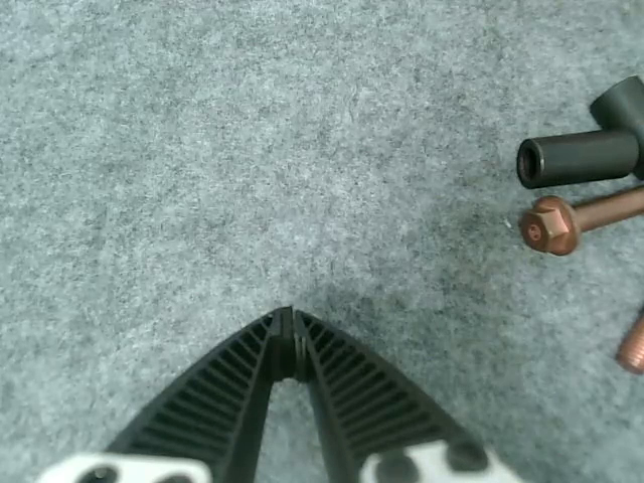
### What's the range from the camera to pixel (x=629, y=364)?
14.8 centimeters

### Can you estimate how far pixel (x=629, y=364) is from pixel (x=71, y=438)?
18.2 centimeters

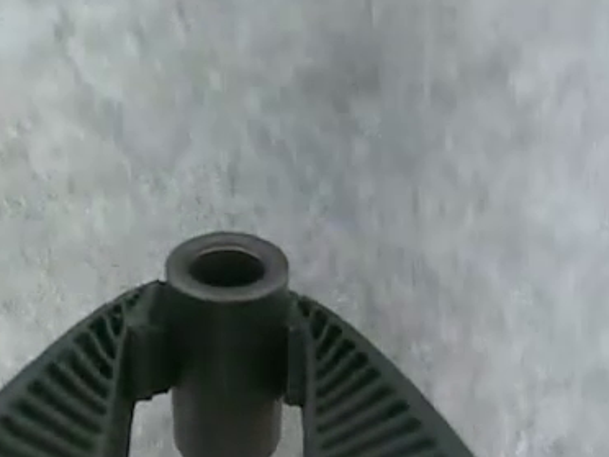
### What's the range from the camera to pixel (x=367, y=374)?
10.9 centimeters

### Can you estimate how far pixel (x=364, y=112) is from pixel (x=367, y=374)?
17.5 centimeters

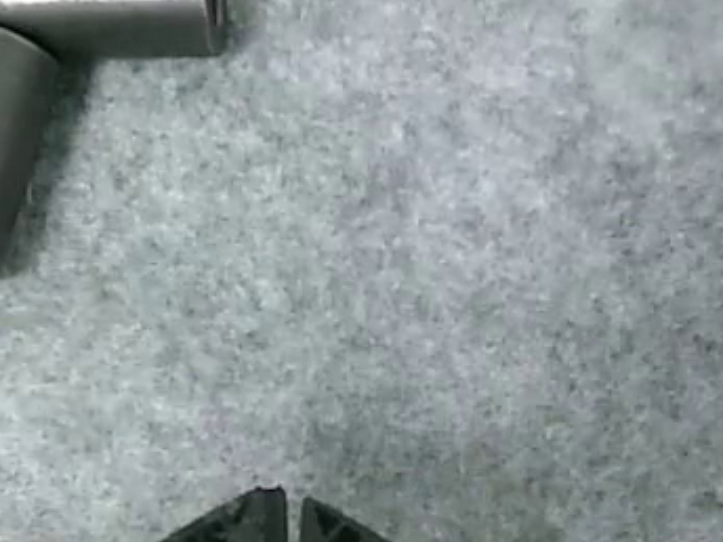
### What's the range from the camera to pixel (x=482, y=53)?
14.9 centimeters

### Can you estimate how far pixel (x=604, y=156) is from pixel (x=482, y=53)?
2.4 centimeters

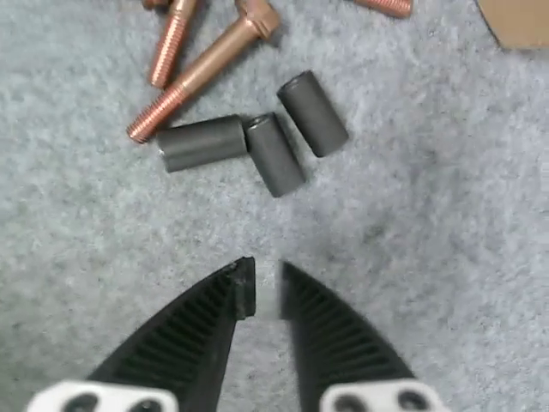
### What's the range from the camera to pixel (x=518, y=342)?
25.5 centimeters

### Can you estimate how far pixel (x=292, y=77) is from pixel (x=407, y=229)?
10.1 centimeters

